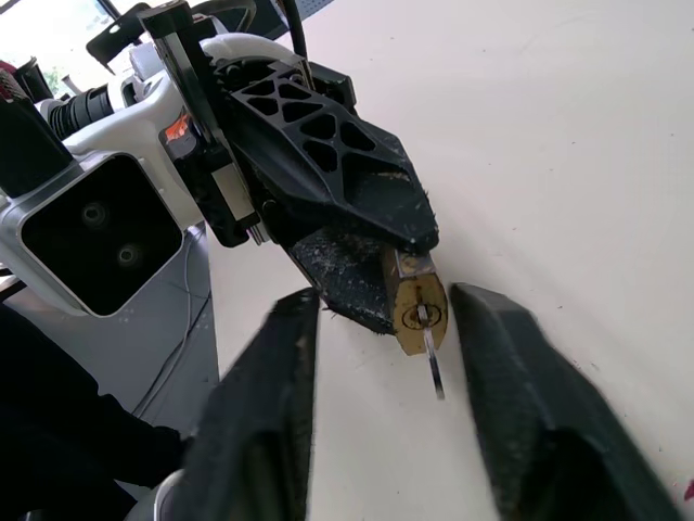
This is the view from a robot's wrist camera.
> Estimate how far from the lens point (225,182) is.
13.1 centimetres
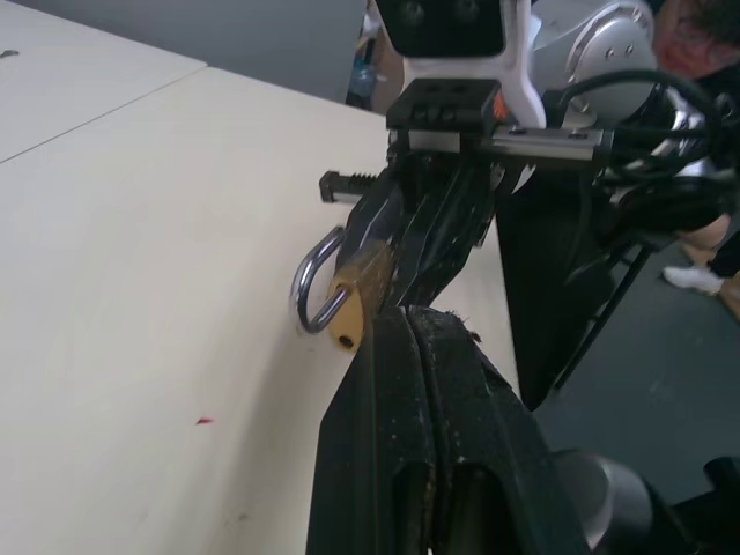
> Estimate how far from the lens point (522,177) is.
18.4 centimetres
